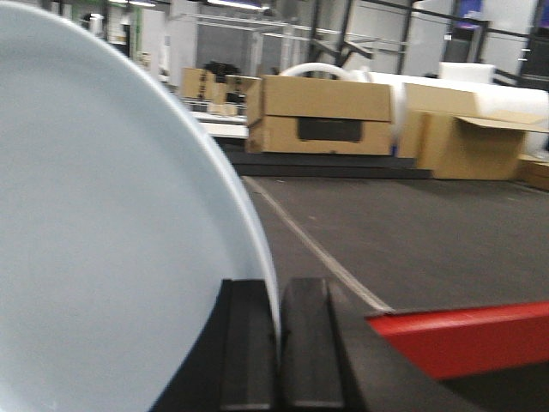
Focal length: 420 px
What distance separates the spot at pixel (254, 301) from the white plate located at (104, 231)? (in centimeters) About 7.1 centimetres
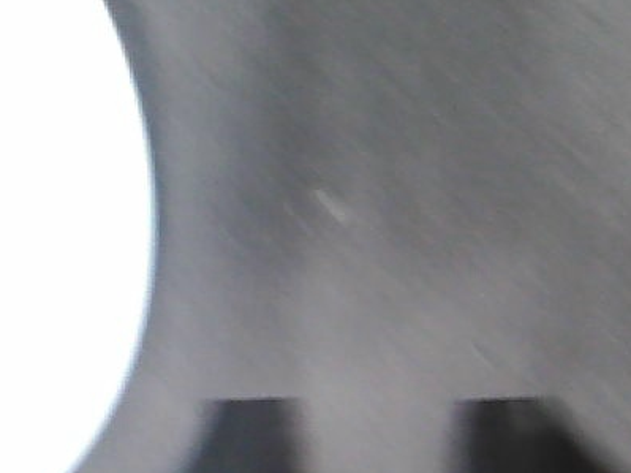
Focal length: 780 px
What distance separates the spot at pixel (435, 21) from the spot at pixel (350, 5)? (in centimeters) About 1.7 centimetres
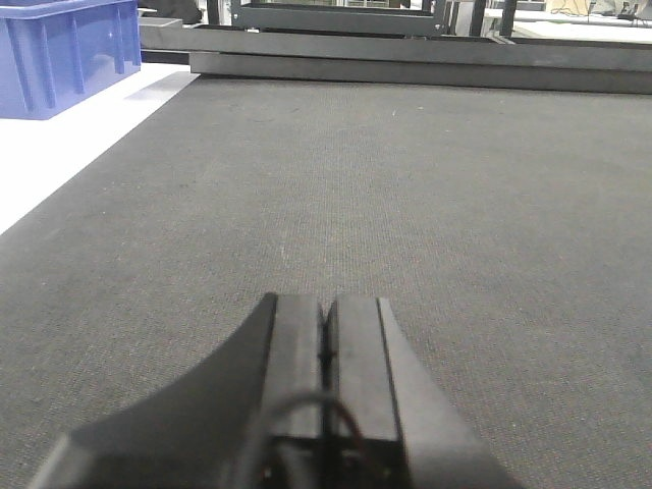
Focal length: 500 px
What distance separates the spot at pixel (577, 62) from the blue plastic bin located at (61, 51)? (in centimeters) About 92.1 centimetres
